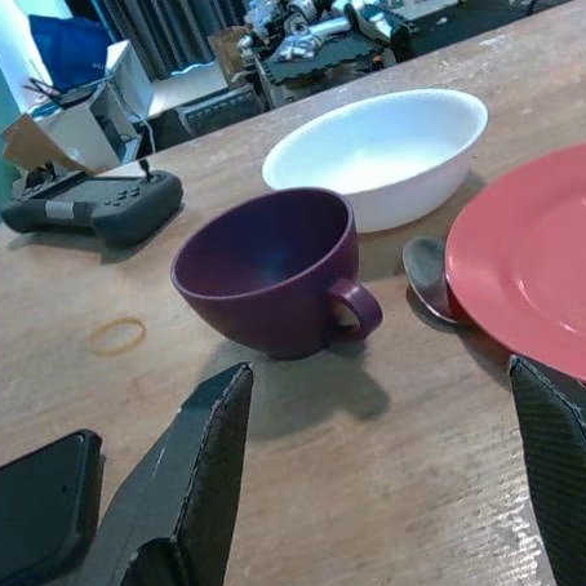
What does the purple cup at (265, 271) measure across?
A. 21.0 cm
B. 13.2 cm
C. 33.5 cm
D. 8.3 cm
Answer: D
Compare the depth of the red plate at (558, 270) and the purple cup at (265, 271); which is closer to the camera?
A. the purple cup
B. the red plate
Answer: B
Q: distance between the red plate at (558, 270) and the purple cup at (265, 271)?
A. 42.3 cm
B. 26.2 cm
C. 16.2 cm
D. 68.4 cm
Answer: C
